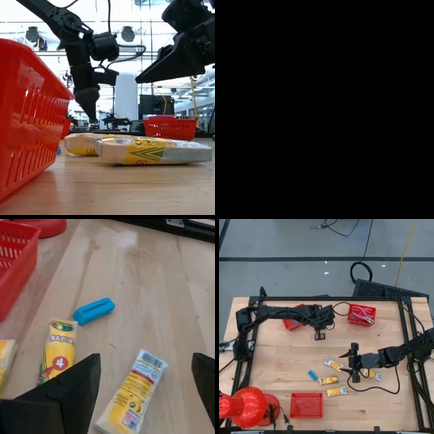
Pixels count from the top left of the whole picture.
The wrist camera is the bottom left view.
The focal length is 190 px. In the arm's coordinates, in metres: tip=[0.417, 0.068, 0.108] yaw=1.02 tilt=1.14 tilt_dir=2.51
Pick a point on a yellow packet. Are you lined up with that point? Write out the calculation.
Yellow packet: pixel (135, 389)
Where the gripper would land if lowered straight down: (122, 418)
Gap right in the image ≈ 0.012 m
Gap up in the image ≈ 0.026 m
Image right, in the arm's axes = (cos(yaw), sin(yaw)) = (cos(1.02), sin(1.02)) = (0.523, 0.852)
Image up, in the arm's axes = (-sin(yaw), cos(yaw)) = (-0.852, 0.523)
Move = gap right · image right + gap up · image up = 0.012 · (0.523, 0.852) + 0.026 · (-0.852, 0.523) = (-0.016, 0.024) m
New position = tip + move = (0.417, 0.068) + (-0.016, 0.024) = (0.401, 0.092) m
Distance to move = √((-0.016)² + 0.024²) = 0.029 m
Lined up (within 0.02 m)? 0.029 ≥ 0.02, so no
